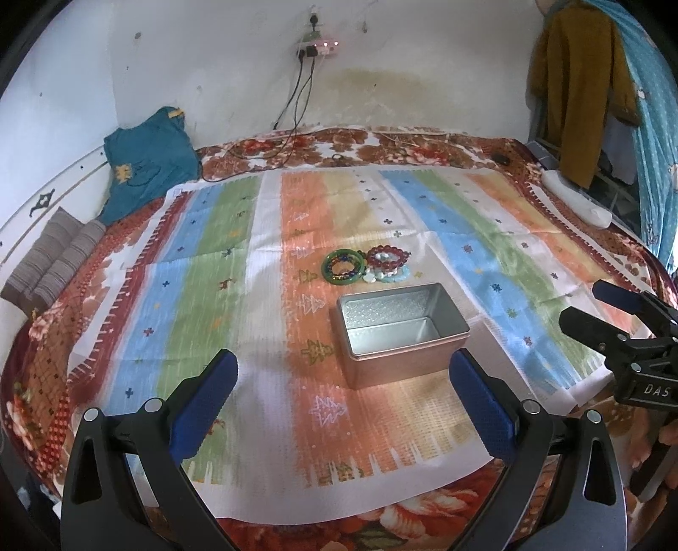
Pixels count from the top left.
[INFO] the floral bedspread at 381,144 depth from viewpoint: 93.1cm
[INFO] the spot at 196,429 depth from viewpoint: 6.8cm
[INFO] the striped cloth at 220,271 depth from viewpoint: 42.8cm
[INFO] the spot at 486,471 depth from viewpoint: 17.7cm
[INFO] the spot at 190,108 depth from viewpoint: 80.6cm
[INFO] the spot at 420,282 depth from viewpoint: 42.1cm
